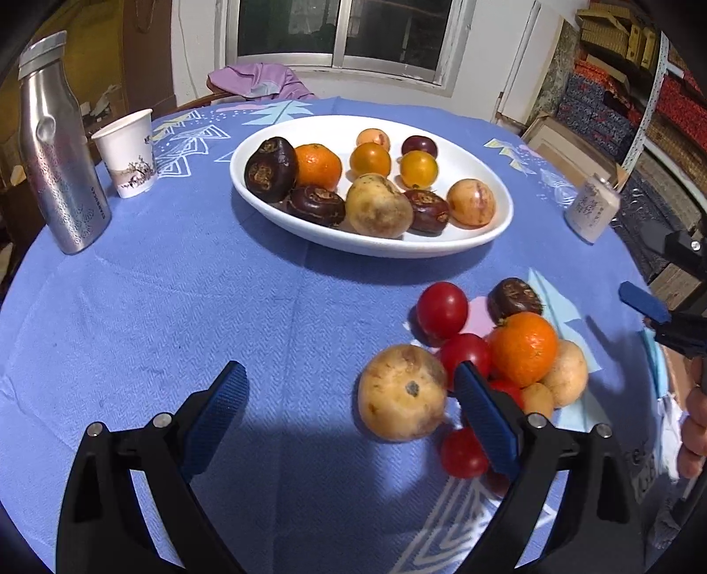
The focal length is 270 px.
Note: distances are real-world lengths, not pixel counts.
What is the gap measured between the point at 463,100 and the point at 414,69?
0.301m

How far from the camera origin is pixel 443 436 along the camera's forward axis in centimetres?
11.9

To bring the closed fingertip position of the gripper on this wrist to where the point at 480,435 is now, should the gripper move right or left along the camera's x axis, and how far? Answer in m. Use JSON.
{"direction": "right", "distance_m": 0.048}

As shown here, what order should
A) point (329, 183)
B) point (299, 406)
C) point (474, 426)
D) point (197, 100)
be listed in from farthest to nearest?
point (197, 100) → point (329, 183) → point (299, 406) → point (474, 426)

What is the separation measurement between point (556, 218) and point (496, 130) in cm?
33.5

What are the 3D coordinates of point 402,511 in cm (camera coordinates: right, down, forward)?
(2.5, 10.3, 9.3)

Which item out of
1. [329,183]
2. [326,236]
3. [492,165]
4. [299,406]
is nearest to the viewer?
[299,406]

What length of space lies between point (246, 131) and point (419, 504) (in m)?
0.424

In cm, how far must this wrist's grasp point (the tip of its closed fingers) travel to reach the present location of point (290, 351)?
3.2

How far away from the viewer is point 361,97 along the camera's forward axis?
1.063 m

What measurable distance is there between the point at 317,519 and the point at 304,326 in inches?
4.03

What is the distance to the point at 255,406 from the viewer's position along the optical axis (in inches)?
4.64

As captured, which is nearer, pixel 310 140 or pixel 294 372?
pixel 294 372

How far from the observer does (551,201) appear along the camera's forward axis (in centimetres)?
32.0

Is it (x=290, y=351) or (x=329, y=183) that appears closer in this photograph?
(x=290, y=351)

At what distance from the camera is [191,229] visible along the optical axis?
18.6 centimetres

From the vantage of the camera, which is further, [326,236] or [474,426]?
[326,236]

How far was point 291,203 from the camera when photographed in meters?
0.166

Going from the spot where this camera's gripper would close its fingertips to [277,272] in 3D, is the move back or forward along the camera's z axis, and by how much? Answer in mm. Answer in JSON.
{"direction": "forward", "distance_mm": 39}

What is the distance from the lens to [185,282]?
0.156 meters

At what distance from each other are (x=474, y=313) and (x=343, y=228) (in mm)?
108

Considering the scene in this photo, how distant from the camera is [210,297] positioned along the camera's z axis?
152 millimetres

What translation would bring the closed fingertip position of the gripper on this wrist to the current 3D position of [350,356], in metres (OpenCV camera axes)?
(0.001, 0.000, 0.011)

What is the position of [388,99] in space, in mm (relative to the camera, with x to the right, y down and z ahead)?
(190, -935, 1078)

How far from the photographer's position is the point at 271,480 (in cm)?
9.7

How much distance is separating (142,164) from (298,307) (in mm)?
235

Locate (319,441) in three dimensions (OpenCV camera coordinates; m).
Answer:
(-0.014, 0.070, 0.112)
